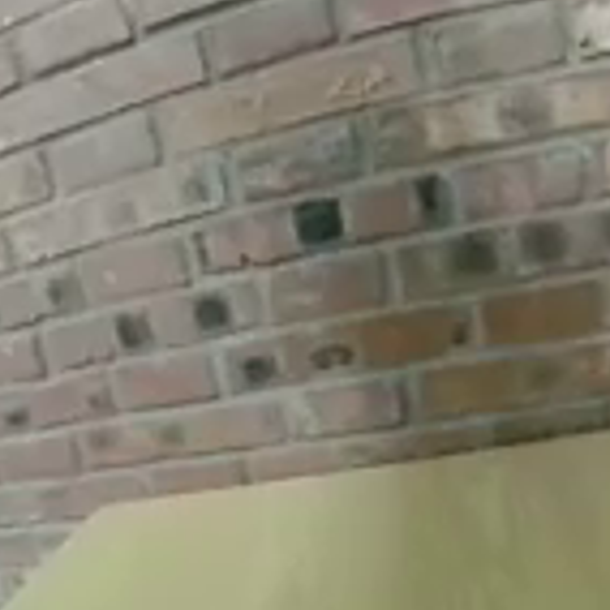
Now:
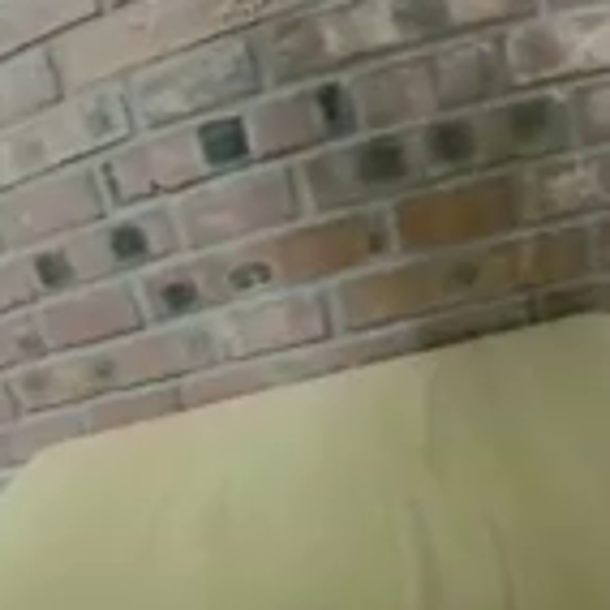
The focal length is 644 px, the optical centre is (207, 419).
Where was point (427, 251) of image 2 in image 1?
[510, 348]
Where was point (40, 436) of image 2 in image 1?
[100, 493]
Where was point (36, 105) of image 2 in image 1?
[133, 167]
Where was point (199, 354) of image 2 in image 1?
[272, 429]
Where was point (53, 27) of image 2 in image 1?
[158, 92]
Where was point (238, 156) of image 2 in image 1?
[331, 238]
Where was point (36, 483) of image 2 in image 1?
[95, 543]
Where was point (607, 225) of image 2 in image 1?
out of view
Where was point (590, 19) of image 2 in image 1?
out of view
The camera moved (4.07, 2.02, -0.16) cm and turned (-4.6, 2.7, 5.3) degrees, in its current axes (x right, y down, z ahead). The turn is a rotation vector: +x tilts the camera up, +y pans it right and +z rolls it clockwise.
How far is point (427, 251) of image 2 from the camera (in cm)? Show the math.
Same point in image 1: (510, 348)
Lens distortion: too large to triangulate
Estimated depth ≈ 57.0 cm
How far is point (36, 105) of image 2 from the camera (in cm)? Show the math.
Same point in image 1: (133, 167)
Lens distortion: too large to triangulate
Estimated depth ≈ 57.3 cm
